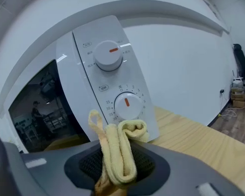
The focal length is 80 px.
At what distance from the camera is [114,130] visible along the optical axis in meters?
0.091

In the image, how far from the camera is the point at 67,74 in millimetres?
85

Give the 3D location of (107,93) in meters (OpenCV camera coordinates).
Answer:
(-0.022, -0.007, 0.110)

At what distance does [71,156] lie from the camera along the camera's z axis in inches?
1.93

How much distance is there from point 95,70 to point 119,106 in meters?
0.063

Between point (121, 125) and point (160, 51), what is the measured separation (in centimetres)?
67.8

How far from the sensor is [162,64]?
537 millimetres

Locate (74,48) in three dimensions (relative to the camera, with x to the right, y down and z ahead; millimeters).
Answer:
(-70, -76, 91)

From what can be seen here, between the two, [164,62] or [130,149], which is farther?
[164,62]

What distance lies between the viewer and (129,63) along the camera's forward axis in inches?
4.28

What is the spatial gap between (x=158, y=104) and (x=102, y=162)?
22.20 inches

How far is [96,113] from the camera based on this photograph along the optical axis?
99 millimetres

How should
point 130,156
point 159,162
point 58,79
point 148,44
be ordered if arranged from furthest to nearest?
point 148,44
point 58,79
point 130,156
point 159,162

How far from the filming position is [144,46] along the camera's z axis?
1.703 feet

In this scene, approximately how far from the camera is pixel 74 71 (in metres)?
0.088

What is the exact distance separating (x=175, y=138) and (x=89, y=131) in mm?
162

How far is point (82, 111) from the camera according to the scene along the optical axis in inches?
3.64

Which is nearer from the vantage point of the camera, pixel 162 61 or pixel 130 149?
pixel 130 149

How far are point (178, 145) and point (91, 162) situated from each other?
14.2 cm

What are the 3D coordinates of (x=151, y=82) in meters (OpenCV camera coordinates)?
(0.217, -0.116, 0.538)

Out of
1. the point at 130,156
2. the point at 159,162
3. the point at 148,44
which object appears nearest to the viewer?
the point at 159,162

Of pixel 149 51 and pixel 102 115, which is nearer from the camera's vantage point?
pixel 102 115
